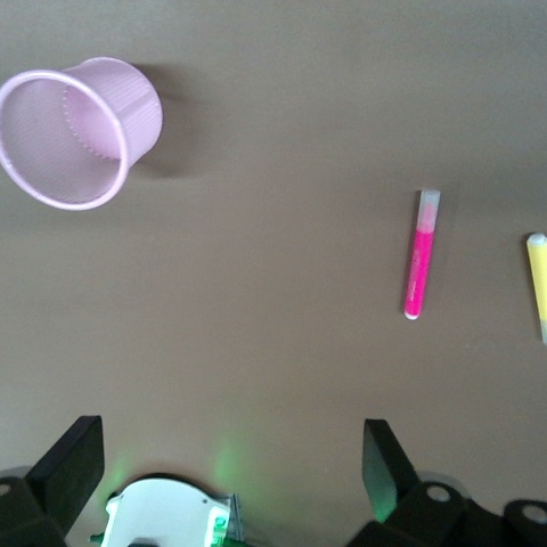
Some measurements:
**Question:** Which sideways direction, as seen in the image, moves the gripper away from the pink cup at (x=71, y=130)?
**Answer:** Right

**Question:** To line up with the gripper, should the yellow pen at (x=537, y=244) travel right or left across the picture?
**Answer:** Left

**Question:** is the pink marker at (x=431, y=196) left or right of the yellow pen at (x=537, y=244) in this picture?
**Answer:** Left

**Question:** Take the pink cup at (x=71, y=130) as the reference point: in the frame, is the yellow pen at (x=537, y=244) up or down from it?
**Answer:** Down

**Question:** The gripper should line up with the pink marker at (x=431, y=196). Does that mean moving down or up in the image?
**Answer:** Up

